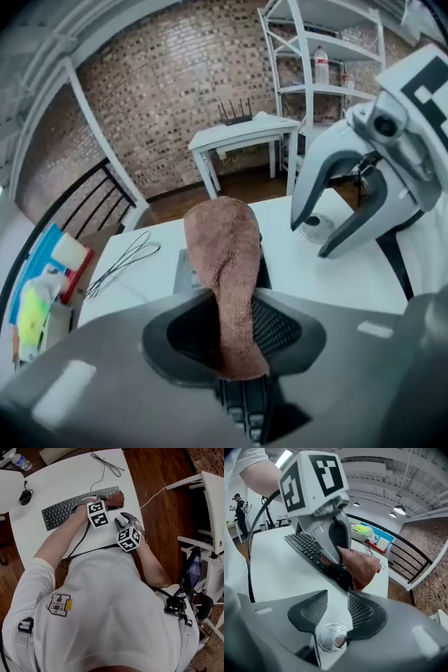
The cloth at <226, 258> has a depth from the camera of 0.10 metres.
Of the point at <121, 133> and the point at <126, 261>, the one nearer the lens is the point at <126, 261>.
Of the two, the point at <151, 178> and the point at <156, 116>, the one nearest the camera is the point at <156, 116>.
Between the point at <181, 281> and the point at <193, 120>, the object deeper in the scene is the point at <193, 120>.
